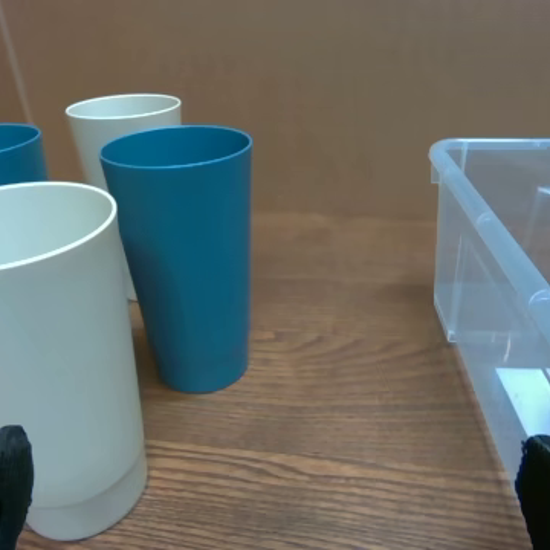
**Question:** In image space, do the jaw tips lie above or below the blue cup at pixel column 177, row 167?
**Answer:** In the image, the jaw tips are below the blue cup at pixel column 177, row 167.

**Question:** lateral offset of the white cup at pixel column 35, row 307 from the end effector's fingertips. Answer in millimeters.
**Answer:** Estimate: 89 millimeters to the left.

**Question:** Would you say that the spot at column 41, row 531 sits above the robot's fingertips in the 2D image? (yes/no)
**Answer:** No.

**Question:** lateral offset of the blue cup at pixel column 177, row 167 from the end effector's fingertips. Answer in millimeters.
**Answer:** Estimate: 52 millimeters to the left.

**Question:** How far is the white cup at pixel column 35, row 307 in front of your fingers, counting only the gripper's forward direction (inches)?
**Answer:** 3.4 inches along the approach axis.

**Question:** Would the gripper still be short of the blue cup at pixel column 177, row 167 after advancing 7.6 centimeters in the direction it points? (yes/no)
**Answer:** Yes

